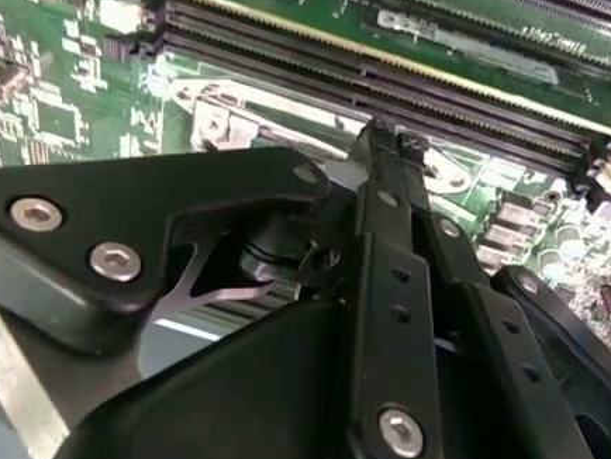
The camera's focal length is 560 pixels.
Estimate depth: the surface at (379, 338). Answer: I'd say 7.5 cm.
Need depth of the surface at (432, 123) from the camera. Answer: I'd say 16.5 cm.
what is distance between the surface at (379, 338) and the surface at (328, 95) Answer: About 10.8 cm apart.
